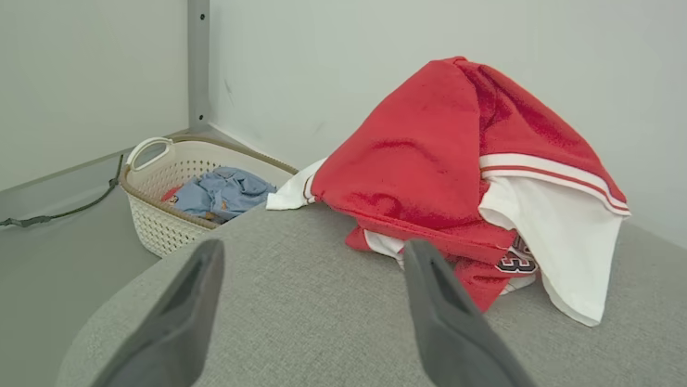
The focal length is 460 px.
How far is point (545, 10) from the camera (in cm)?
58.5
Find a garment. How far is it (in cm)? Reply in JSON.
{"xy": [464, 171], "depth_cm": 30.3}
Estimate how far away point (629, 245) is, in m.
0.399
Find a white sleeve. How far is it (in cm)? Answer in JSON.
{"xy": [566, 226], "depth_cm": 32.5}
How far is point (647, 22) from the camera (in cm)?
52.5
